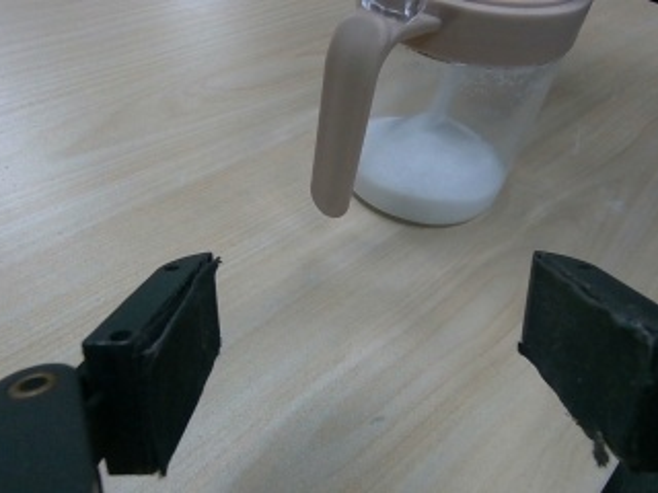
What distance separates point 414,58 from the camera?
0.147m

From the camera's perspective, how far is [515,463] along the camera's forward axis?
5.27 inches

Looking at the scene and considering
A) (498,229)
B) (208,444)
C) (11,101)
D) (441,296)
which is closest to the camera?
(208,444)

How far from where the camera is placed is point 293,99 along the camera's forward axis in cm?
26.0

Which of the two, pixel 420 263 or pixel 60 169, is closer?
pixel 420 263

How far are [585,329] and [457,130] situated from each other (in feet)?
0.343

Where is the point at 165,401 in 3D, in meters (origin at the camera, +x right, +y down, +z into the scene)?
(-0.026, 0.025, 0.072)

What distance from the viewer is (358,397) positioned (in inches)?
5.68

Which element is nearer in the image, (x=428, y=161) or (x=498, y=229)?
(x=428, y=161)

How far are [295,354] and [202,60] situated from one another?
211 millimetres

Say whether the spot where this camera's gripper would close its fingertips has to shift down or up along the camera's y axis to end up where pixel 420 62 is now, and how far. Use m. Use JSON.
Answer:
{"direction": "up", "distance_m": 0.069}

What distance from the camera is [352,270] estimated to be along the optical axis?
18.0cm

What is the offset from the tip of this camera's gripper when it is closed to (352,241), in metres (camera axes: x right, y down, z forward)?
(-0.002, -0.010, 0.077)

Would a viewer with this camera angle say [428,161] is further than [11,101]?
No

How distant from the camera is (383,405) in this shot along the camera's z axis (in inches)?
5.64

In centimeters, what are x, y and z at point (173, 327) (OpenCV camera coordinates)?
(-2.6, 1.4, 7.5)

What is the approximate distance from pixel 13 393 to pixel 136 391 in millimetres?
16

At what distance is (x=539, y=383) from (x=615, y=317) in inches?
3.73

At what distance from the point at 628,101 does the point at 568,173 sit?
0.350 ft

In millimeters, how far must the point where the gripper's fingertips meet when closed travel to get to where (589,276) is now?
48

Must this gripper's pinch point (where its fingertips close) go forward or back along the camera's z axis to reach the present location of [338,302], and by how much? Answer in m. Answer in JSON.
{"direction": "forward", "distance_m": 0.055}

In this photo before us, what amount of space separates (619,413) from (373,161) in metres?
0.134

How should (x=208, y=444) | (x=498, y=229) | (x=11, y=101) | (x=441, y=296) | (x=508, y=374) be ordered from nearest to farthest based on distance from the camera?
(x=208, y=444) → (x=508, y=374) → (x=441, y=296) → (x=498, y=229) → (x=11, y=101)

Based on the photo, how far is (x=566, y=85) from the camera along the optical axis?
11.76 inches

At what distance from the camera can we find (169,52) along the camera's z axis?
0.286 metres

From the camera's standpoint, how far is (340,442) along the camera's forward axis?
13.4 cm

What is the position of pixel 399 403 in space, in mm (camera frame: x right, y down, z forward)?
(23, 51, 144)
